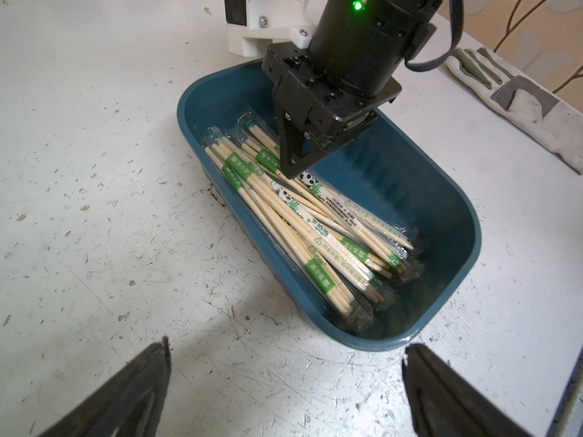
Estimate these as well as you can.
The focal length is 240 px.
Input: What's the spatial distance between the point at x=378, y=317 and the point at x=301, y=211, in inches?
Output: Somewhere around 4.3 inches.
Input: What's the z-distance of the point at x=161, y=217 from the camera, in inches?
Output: Roughly 8.6 inches.
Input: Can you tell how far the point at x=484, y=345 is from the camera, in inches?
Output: 8.5 inches or so.
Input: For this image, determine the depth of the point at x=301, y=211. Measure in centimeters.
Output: Estimated at 23.9 centimeters.
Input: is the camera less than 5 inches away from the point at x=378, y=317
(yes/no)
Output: No
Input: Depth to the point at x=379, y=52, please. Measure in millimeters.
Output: 142 millimeters from the camera.
